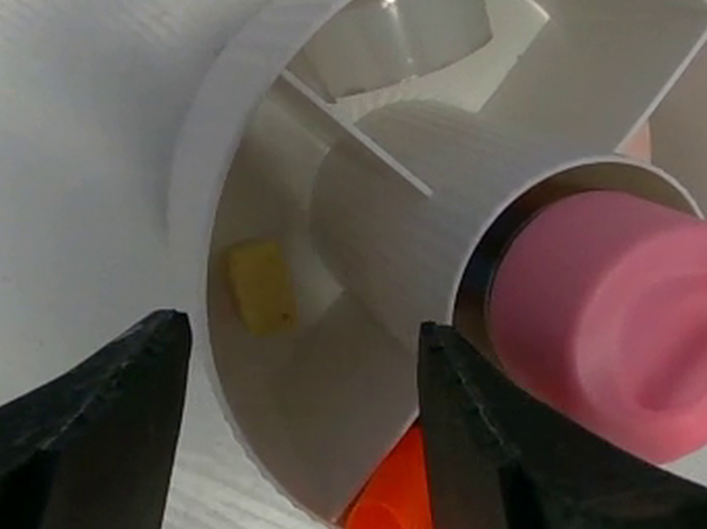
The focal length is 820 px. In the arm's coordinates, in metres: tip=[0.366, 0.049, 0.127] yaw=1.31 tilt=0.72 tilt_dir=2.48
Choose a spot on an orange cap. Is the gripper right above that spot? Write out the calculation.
Orange cap: at (388, 521)
Going straight down, the gripper lands at: (208, 234)
Gap right in the image ≈ 0.020 m
Gap up in the image ≈ -0.045 m
Image right, in the arm's axes = (cos(yaw), sin(yaw)) = (cos(1.31), sin(1.31)) = (0.258, 0.966)
Image up, in the arm's axes = (-sin(yaw), cos(yaw)) = (-0.966, 0.258)
Move = gap right · image right + gap up · image up = 0.020 · (0.258, 0.966) + (-0.045) · (-0.966, 0.258) = (0.049, 0.008) m
Goal = tip + move = (0.366, 0.049) + (0.049, 0.008) = (0.415, 0.057) m
Distance to move = √(0.049² + 0.008²) = 0.050 m
Lined up (within 0.02 m)? 0.050 ≥ 0.02, so no
